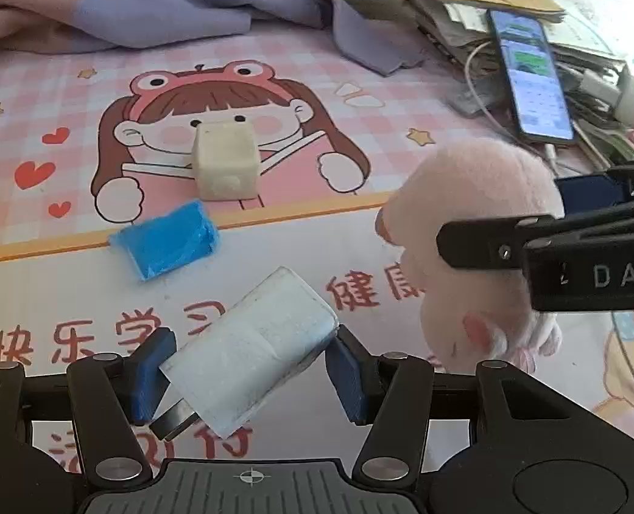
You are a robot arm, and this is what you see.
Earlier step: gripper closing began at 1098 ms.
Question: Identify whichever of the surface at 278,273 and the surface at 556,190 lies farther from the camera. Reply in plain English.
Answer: It would be the surface at 556,190.

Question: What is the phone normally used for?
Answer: It is used for calls, messages and running apps.

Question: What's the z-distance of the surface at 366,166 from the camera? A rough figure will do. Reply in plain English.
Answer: 35 centimeters from the camera.

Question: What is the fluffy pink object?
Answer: It is a plush toy.

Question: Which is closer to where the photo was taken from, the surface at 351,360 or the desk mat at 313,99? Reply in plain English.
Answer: The surface at 351,360 is closest.

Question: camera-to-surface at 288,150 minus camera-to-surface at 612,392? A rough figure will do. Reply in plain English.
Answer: My estimate is 10 centimeters.

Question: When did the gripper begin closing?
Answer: At 1098 ms.

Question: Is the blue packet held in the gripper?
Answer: No, the blue packet is lying on the mat.

